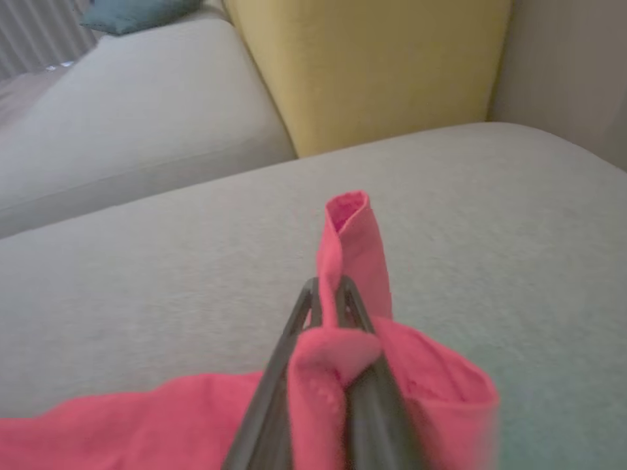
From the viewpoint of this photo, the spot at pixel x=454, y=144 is 36.1 centimetres away.
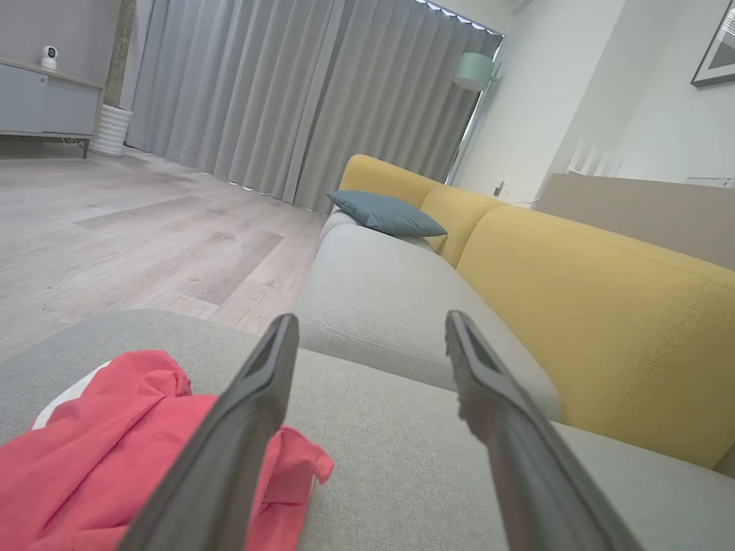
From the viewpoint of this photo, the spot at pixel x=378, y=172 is 288.8 centimetres away.
